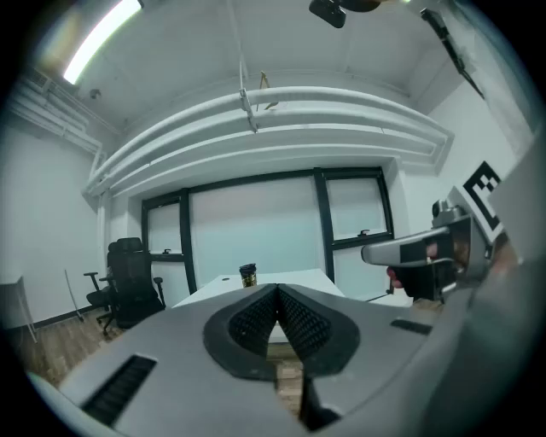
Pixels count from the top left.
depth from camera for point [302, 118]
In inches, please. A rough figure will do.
34
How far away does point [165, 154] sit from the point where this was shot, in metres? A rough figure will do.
0.97
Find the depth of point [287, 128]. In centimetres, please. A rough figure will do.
103
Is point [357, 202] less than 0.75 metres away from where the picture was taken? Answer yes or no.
no
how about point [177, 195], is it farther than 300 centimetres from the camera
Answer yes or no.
no
